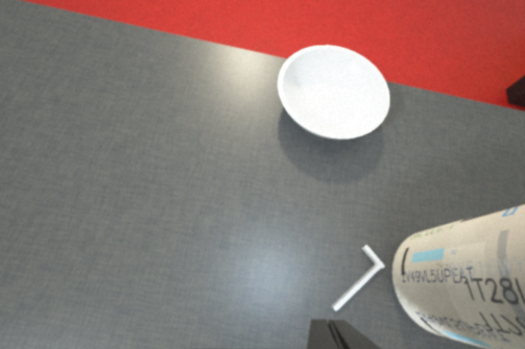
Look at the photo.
### For this frame, decide whether the end effector is aligned with the hex key to within 2 cm. Answer yes or no.
no

### Which is the closer one to the gripper tips, the bowl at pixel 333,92 or the can?
the can

### Give the distance from the end effector fingertips to the spot at pixel 430,154.
about 16.2 cm

### Compute the depth of the hex key in camera coordinates.
about 16.2 cm

